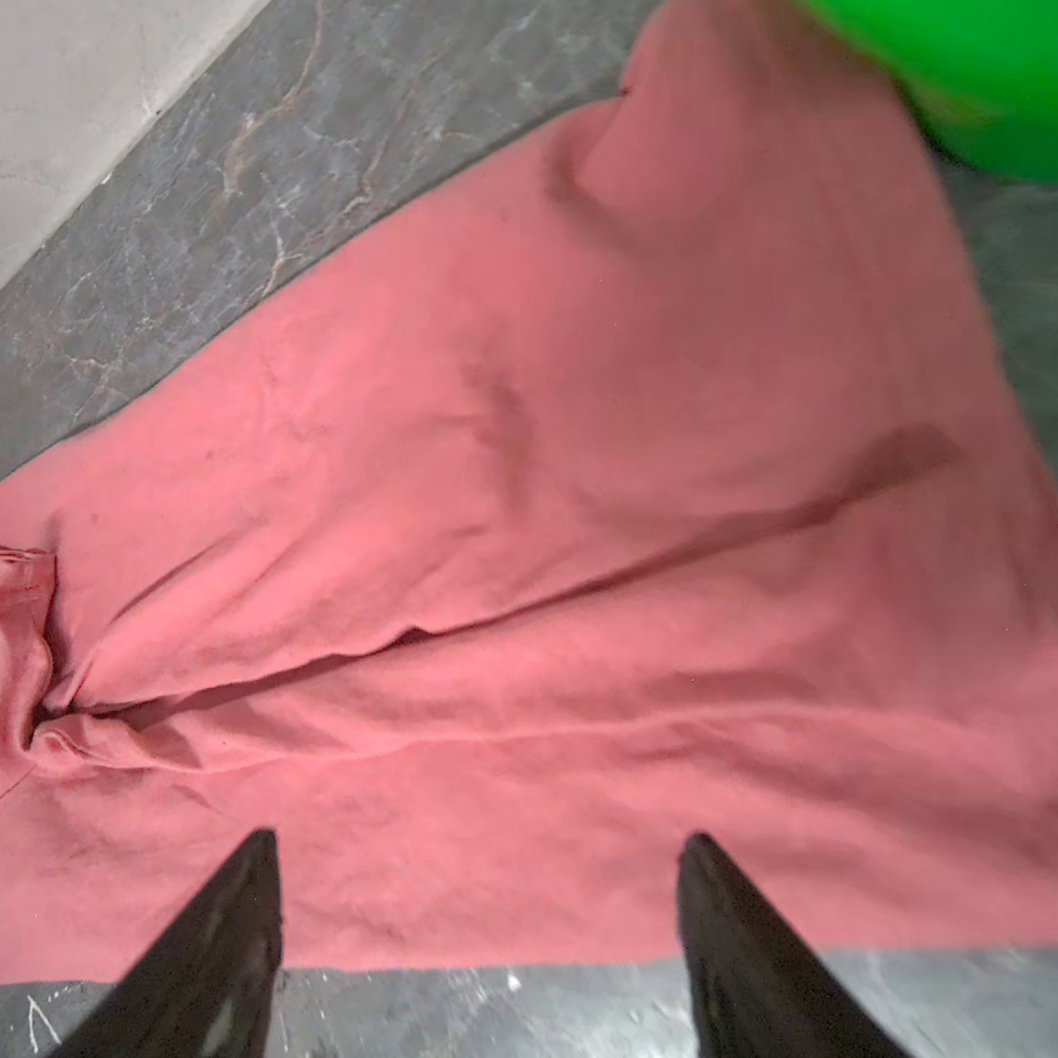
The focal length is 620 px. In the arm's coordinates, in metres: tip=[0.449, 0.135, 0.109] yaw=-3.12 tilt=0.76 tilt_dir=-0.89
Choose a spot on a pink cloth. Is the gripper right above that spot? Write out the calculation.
Pink cloth: pixel (584, 545)
Going straight down, the gripper lands at: (638, 731)
Error right in the picture ≈ -0.014 m
Error up in the picture ≈ 0.048 m
Picture right, in the arm's axes = (cos(yaw), sin(yaw)) = (cos(-3.12), sin(-3.12)) = (-1.000, -0.022)
Picture up, in the arm's axes = (-sin(yaw), cos(yaw)) = (0.022, -1.000)
Move = error right * picture right + error up * picture up = -0.014 * (-1.000, -0.022) + 0.048 * (0.022, -1.000) = (0.015, -0.048) m
Target = tip + move = (0.449, 0.135) + (0.015, -0.048) = (0.464, 0.087) m
Length of the move = sqrt(0.015^2 + (-0.048)^2) = 0.050 m
Lined up (within 0.02 m)? 0.050 >= 0.02, so no
